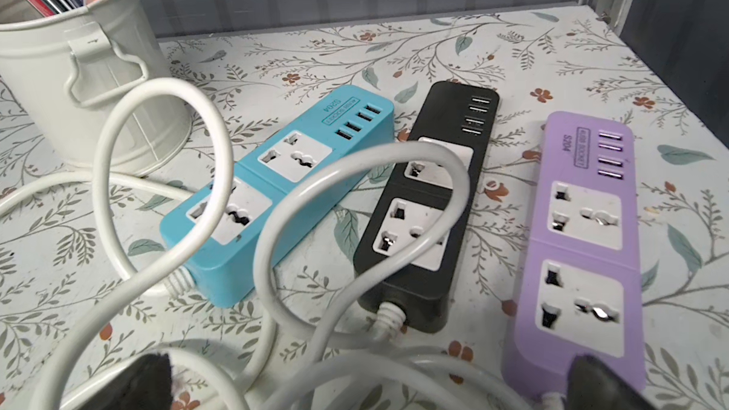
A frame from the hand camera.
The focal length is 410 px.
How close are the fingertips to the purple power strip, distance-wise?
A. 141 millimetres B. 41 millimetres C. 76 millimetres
A.

